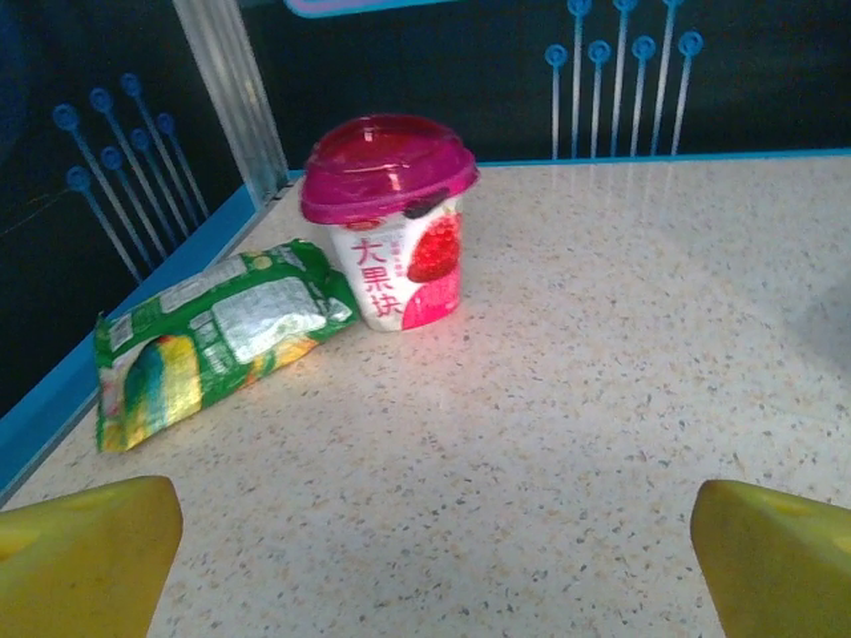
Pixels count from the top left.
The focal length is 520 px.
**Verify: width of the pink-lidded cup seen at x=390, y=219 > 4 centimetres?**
Yes

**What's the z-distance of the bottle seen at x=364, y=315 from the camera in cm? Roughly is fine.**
Not visible

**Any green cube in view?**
No

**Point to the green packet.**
x=213, y=332

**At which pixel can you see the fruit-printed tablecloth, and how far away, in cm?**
Not in frame

